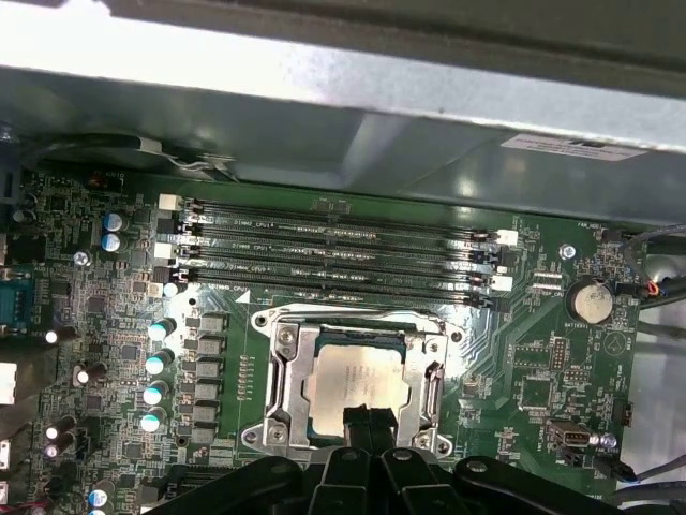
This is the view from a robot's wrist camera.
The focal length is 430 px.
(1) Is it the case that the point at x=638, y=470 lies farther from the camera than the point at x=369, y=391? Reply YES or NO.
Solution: YES
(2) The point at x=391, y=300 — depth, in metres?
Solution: 0.204
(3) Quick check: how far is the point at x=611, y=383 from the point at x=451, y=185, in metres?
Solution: 0.147
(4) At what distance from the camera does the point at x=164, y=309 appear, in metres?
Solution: 0.197
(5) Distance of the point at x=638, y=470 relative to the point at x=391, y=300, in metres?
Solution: 0.178
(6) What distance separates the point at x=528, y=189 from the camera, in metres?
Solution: 0.155
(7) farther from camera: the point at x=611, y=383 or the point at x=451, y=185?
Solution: point at x=611, y=383
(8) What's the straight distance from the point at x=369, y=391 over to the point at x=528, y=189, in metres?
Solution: 0.112
